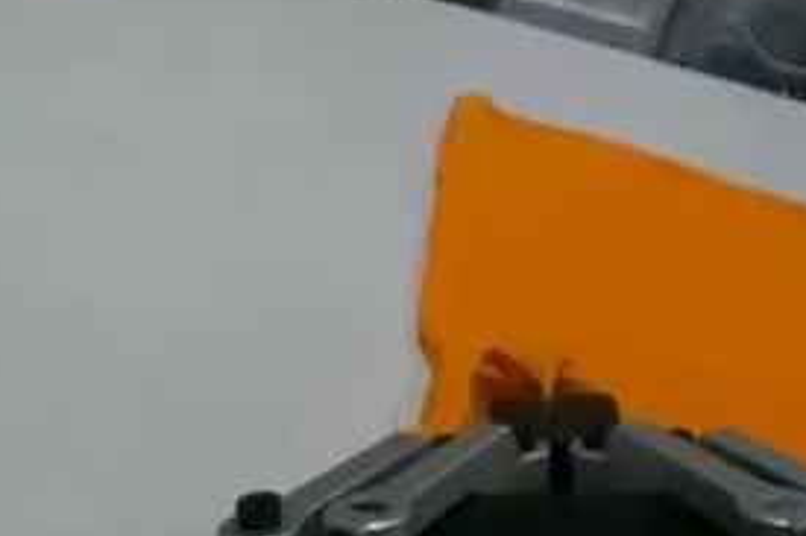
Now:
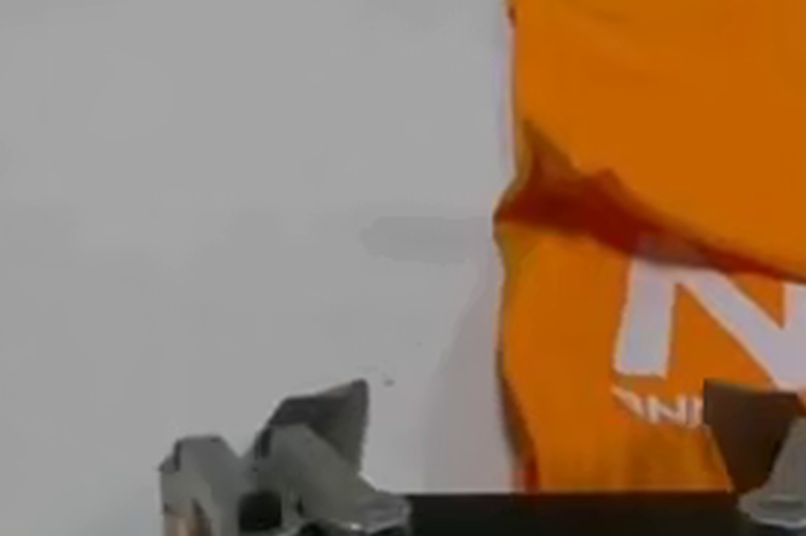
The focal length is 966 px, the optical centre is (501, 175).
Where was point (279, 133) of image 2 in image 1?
[223, 271]
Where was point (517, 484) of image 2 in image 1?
out of view
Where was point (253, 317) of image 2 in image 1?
[177, 429]
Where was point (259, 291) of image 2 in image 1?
[185, 407]
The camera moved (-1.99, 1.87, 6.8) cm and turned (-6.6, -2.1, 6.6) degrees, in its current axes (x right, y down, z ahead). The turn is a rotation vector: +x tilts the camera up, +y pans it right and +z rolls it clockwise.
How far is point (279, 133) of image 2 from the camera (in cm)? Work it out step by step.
Same point in image 1: (223, 271)
Lens distortion: small
With the camera's turn undone = (223, 271) rotated by (6.6, 2.1, -6.6) degrees = (269, 188)
Disparity in y = 188 - 133 = 55 px
Pixels from centre = 188 - 175 = 13 px
Depth = (focal length × move down - pixels from centre × move ahead) / disparity = (966 × 1.87 - 13 × 6.8) / 55 = (1806.42 - 88.4) / 55 = 1718.02 / 55 = 31.2 cm
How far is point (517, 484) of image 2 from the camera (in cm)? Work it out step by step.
Same point in image 1: out of view, so can't triangulate
Depth ≈ 21.9 cm
